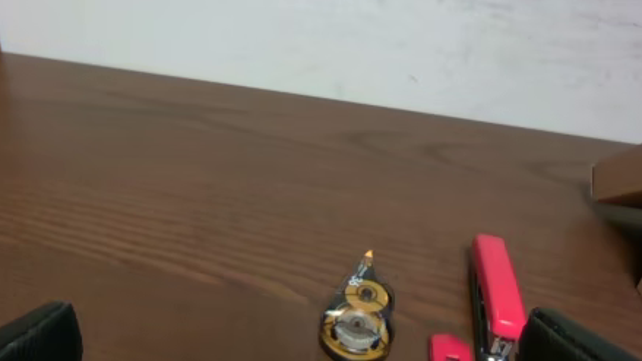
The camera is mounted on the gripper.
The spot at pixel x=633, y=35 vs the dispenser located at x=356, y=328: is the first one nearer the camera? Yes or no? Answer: No
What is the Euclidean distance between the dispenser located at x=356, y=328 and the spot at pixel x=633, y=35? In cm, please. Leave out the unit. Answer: 48.4
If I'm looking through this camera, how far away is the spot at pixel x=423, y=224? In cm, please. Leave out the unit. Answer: 41.7
